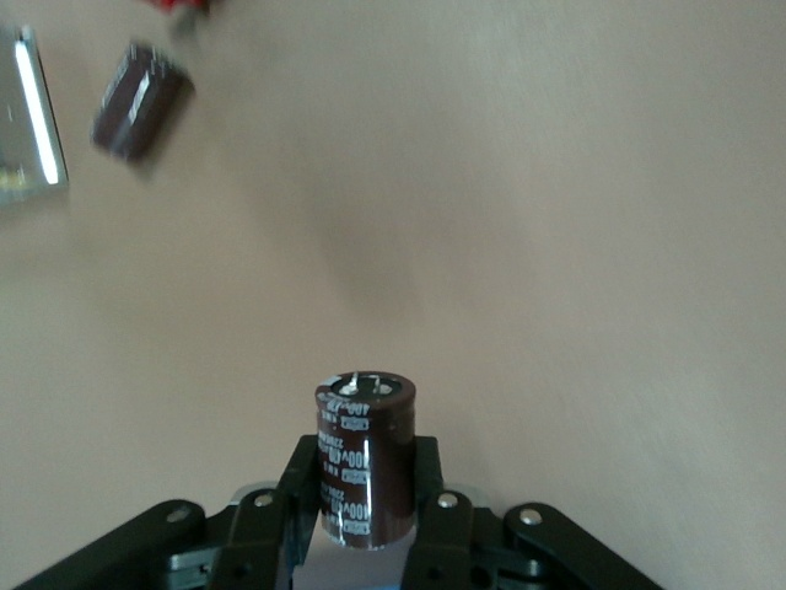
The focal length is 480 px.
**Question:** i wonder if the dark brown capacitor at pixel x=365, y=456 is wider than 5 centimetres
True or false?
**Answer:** false

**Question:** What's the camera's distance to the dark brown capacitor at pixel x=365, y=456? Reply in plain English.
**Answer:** From the lens, the dark brown capacitor at pixel x=365, y=456 is about 5.1 inches away.

